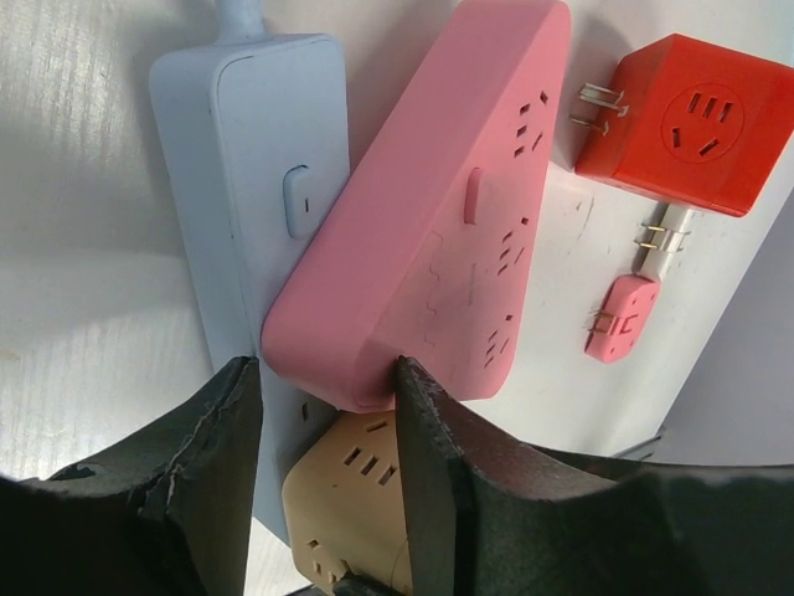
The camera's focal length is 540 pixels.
For moving the light blue power strip to the small pink plug, state the direction in the image: up or down.
Answer: Down.
With respect to the image's vertical axis, is the small pink plug displaced down or up from the pink triangular adapter?
Answer: Down.
Toward which side of the frame must the light blue power strip be moved to get to the pink triangular adapter? Say left or right.
Answer: Right.
which direction in depth does the pink triangular adapter travel to get to the small pink plug: farther from the camera or closer to it?
Answer: Farther.
